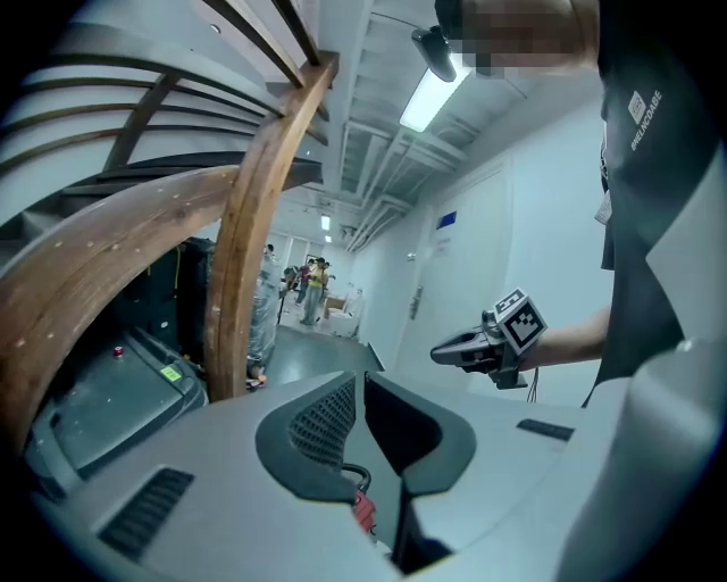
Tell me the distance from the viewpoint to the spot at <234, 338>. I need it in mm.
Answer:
597 mm.
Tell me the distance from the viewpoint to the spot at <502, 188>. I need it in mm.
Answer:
843 mm.
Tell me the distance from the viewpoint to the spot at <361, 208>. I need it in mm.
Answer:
2769 mm.
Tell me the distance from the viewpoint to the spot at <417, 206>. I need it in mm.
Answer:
2130 mm.
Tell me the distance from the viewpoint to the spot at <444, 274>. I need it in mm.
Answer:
1334 mm.
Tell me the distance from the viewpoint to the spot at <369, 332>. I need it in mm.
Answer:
2859 mm.
